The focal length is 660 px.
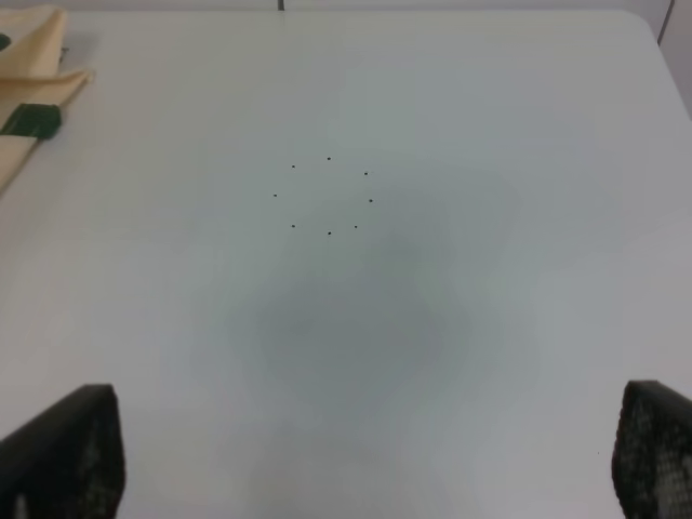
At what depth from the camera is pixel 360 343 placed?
432 millimetres

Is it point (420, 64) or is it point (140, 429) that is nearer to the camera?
point (140, 429)

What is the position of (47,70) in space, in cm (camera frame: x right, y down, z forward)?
(-28.5, -17.9, 62.9)

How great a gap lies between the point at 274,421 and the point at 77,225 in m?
0.229

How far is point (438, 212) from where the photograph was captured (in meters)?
0.512

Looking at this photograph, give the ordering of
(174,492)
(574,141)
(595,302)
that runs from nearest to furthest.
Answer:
(174,492) → (595,302) → (574,141)

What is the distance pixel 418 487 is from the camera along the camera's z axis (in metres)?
0.369

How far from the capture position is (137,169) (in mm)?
544

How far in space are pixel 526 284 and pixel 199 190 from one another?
26.2 cm

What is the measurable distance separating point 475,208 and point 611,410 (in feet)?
0.602

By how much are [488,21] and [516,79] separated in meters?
0.107

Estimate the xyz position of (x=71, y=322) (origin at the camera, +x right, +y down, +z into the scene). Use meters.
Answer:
(-0.185, 0.042, 0.444)

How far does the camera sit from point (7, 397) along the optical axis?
407 mm

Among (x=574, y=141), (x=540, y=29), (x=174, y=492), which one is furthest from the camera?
(x=540, y=29)

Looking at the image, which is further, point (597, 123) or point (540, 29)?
point (540, 29)

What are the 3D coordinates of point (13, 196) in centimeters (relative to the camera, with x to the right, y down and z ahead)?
(-26.3, -5.1, 52.4)

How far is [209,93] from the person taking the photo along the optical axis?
0.614 metres

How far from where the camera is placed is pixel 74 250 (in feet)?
1.597

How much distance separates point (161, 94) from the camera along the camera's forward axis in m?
0.613

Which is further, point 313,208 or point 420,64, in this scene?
point 420,64

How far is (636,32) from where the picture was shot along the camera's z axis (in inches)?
26.89

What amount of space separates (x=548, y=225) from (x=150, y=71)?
0.398 meters

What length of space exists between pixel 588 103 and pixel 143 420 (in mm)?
464
